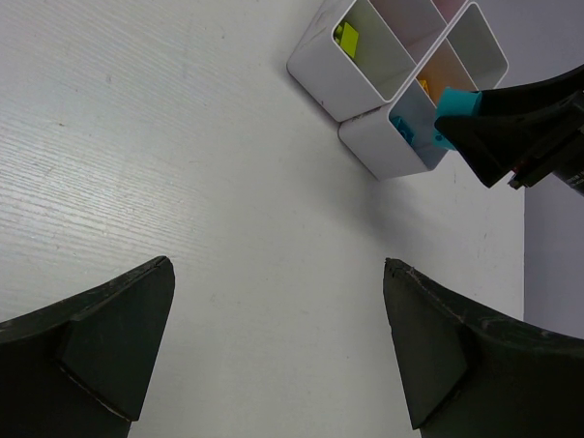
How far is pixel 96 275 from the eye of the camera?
26.6 cm

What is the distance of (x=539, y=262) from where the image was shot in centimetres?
77.1

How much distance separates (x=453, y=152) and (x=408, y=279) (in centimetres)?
55.5

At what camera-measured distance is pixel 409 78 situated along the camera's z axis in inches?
15.15

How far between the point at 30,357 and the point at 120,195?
9.15 inches

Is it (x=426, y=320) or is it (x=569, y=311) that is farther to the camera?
(x=569, y=311)

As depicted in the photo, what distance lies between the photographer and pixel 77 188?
0.27 meters

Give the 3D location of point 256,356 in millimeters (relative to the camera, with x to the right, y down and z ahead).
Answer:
(-32, 124, 340)

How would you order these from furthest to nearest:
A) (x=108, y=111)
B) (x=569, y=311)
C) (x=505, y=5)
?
(x=569, y=311), (x=505, y=5), (x=108, y=111)

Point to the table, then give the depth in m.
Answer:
(134, 134), 0.294 m

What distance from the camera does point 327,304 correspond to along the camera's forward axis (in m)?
0.40

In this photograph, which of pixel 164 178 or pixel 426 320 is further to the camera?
pixel 164 178

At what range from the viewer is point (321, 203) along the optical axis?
1.349 feet

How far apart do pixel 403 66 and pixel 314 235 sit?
0.650ft

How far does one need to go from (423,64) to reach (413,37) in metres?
0.05

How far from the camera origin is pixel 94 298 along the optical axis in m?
0.10

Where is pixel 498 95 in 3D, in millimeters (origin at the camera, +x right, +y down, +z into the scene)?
(193, -115, 353)

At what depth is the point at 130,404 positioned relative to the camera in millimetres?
110
